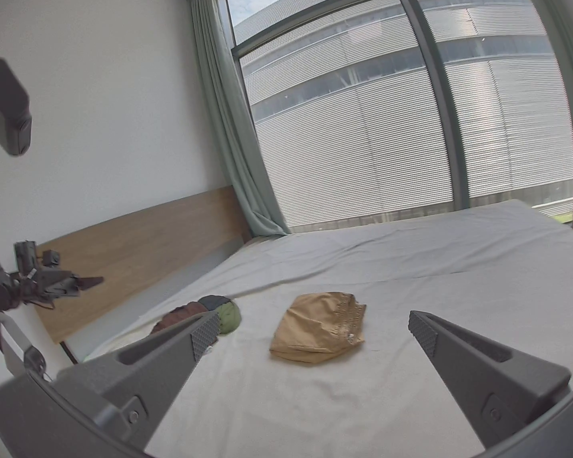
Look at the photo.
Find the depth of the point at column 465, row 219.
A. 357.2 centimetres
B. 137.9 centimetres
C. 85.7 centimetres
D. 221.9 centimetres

C

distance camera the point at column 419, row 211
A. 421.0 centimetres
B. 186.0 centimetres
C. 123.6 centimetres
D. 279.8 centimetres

C

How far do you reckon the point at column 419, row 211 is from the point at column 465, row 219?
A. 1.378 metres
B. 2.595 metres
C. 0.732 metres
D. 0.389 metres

D

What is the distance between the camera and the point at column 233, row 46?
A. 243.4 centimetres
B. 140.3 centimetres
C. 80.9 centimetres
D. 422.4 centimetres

B

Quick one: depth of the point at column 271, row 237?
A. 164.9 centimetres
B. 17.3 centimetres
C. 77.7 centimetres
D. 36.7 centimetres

A

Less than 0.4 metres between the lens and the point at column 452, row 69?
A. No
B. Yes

A

